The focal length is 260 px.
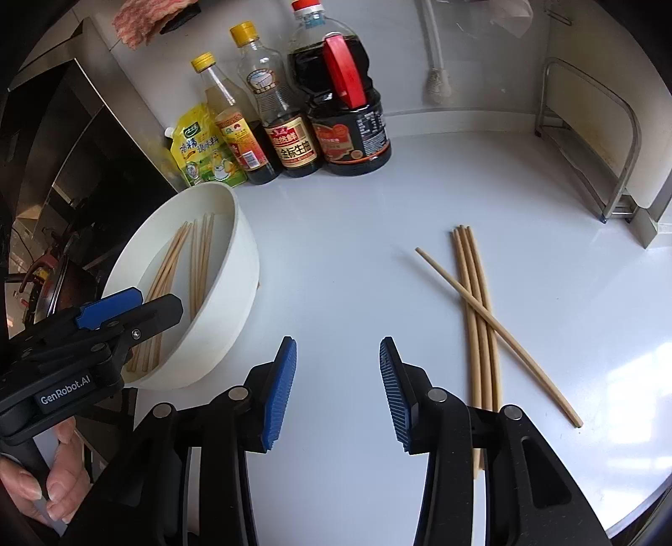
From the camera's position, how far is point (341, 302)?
0.251m

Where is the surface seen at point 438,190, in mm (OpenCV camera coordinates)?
(126, -117, 287)

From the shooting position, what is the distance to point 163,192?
38.0 centimetres

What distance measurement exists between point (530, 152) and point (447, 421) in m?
0.430

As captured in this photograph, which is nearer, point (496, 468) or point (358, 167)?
point (496, 468)

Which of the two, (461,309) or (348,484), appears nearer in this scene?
(348,484)

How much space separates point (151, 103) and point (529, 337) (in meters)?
0.633

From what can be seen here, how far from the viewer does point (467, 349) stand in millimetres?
195

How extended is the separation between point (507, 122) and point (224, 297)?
49.1 centimetres

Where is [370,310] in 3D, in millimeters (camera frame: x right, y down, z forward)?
(31, 23, 239)

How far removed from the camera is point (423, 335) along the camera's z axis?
0.698 ft

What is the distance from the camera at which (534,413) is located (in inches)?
5.80

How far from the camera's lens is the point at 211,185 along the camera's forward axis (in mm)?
297

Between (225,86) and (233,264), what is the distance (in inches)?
10.41

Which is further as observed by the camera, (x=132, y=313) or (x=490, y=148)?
(x=490, y=148)

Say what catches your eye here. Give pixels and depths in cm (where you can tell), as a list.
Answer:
- basin (235,269): 22.4 cm
- metal rack (597,139)

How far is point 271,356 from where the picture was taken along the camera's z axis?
242 millimetres

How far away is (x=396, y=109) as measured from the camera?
13.21 inches
